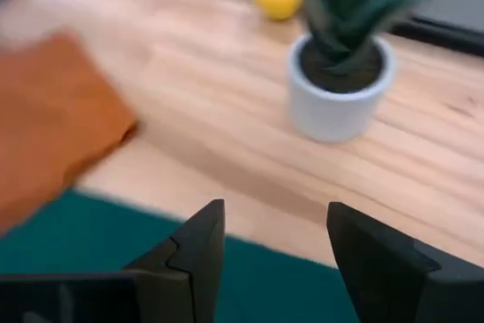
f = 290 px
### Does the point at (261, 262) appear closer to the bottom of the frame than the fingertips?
yes

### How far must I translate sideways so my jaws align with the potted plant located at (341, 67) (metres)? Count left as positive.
-0.071

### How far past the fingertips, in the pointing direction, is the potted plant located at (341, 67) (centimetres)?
16.4

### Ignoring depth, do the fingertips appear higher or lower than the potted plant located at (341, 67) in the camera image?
lower

